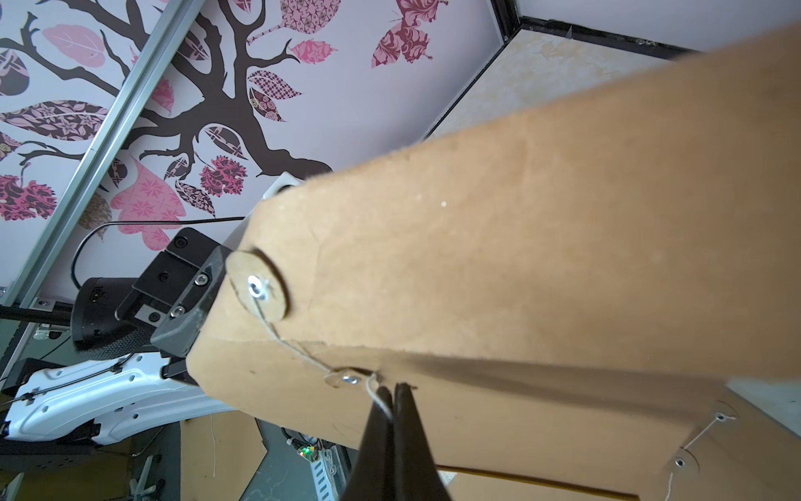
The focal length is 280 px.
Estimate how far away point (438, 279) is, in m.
0.061
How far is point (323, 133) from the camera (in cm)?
60.2
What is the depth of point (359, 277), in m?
0.070
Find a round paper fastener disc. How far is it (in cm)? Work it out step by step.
Pixel: (246, 266)
Edges: (241, 251), (274, 321)
Apparent size = sqrt((274 - 241)^2 + (321 - 251)^2) = 77 px
Real size: about 2.4 cm
Depth = focal length * real size / apparent size = 280 * 2.4 / 77 = 8.7 cm
